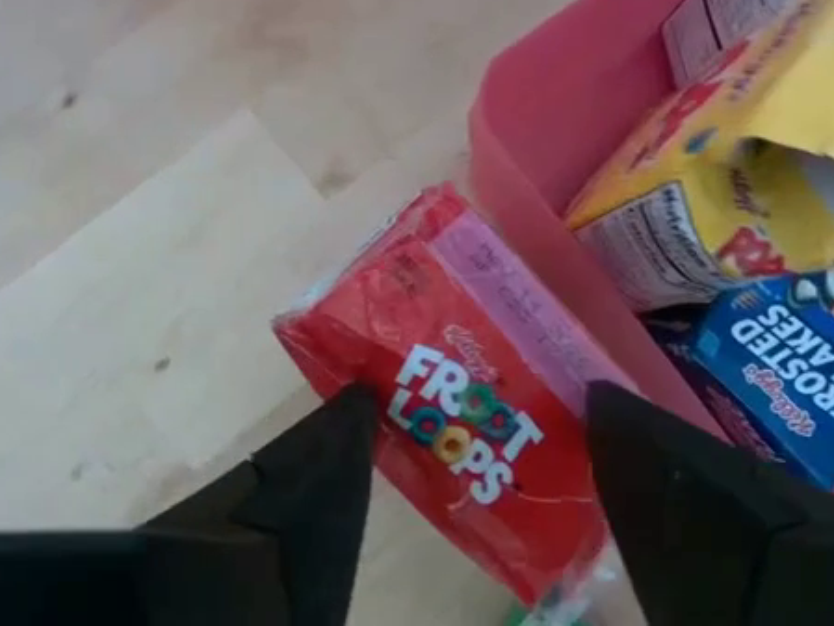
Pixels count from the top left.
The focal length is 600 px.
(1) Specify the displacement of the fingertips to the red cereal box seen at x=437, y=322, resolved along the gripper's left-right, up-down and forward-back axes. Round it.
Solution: 0.01 m to the left / 0.02 m up / 0.00 m back
